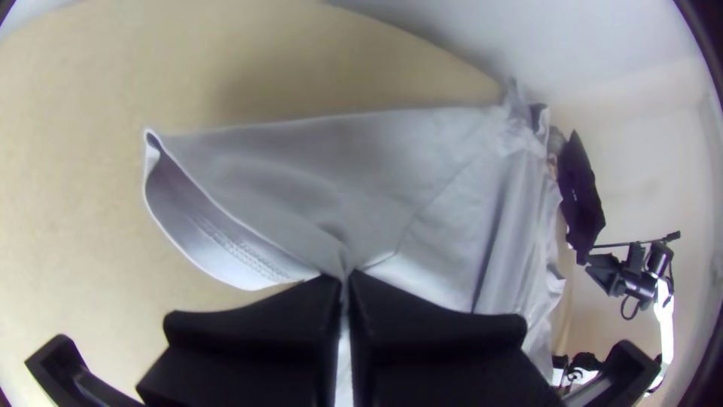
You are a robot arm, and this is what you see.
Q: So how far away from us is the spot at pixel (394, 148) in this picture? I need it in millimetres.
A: 204
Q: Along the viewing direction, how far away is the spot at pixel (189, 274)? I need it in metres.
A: 0.122
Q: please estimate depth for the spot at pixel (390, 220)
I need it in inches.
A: 7.6
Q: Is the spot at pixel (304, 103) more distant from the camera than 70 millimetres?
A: yes
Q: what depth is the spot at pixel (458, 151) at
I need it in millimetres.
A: 245
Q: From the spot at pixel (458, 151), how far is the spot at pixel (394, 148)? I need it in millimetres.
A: 88
